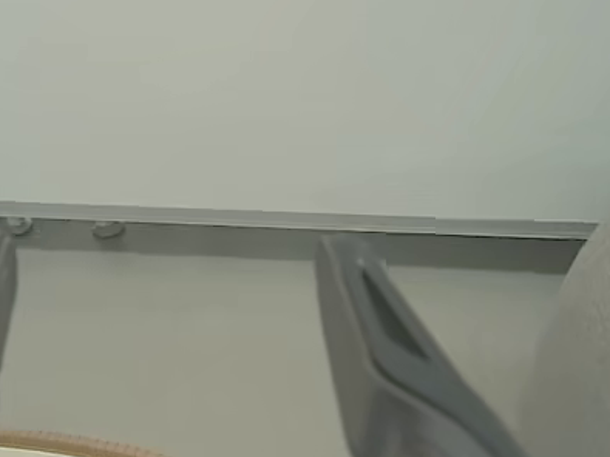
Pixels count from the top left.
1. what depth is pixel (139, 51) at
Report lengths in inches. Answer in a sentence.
The depth at pixel (139, 51) is 25.7 inches.
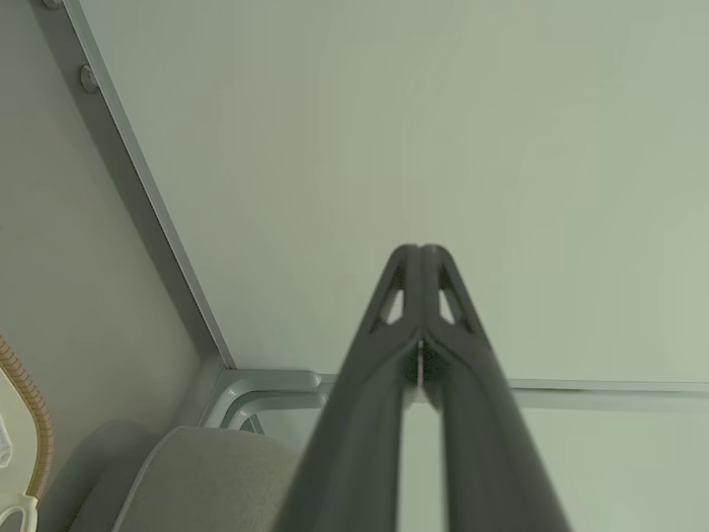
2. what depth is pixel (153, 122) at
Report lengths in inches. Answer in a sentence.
The depth at pixel (153, 122) is 25.1 inches.
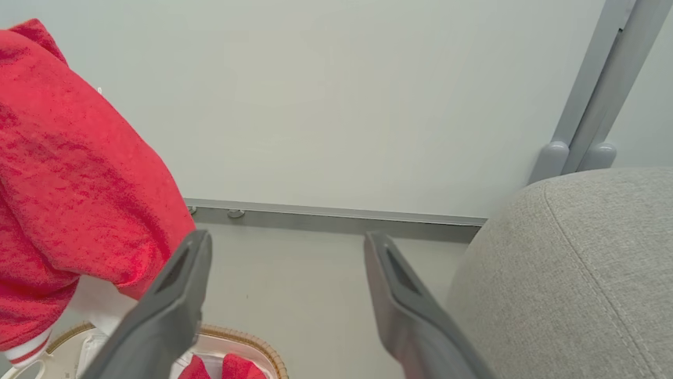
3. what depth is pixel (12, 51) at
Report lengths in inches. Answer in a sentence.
The depth at pixel (12, 51) is 7.7 inches.
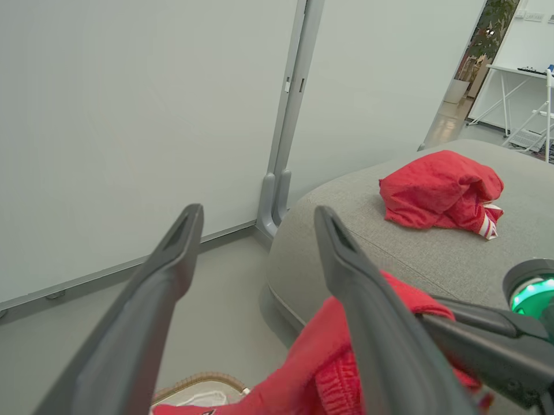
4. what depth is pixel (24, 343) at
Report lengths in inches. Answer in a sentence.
The depth at pixel (24, 343) is 19.5 inches.
